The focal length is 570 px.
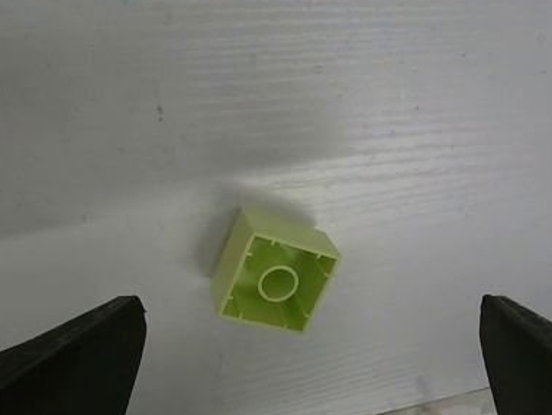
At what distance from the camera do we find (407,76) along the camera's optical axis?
0.613 feet

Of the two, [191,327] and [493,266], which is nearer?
[191,327]

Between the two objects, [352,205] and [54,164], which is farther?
[352,205]

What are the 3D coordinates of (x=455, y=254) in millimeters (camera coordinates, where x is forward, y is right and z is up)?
(220, 71, -19)

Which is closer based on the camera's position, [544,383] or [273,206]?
[544,383]

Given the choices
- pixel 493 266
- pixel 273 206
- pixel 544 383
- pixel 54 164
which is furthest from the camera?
pixel 493 266

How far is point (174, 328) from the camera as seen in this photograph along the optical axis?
8.03 inches

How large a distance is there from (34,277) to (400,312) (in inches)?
5.28

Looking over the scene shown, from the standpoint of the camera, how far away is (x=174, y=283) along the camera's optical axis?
197 mm

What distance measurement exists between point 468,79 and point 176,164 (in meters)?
0.102

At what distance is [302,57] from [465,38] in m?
0.056

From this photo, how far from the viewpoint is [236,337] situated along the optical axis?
0.211 meters

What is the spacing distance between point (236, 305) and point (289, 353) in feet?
0.155

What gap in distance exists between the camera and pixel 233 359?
0.705 ft

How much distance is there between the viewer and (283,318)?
0.189m

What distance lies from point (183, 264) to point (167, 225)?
16mm

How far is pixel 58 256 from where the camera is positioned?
0.606 ft

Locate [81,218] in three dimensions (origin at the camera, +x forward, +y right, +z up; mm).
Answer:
(182, -60, -4)

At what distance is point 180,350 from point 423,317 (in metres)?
0.098

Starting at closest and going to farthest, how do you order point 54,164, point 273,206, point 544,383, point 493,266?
1. point 544,383
2. point 54,164
3. point 273,206
4. point 493,266

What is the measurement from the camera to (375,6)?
0.577ft

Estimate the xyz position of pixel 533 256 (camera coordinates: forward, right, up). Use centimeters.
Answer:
(22.9, 10.9, -2.0)

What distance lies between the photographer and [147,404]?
0.703ft
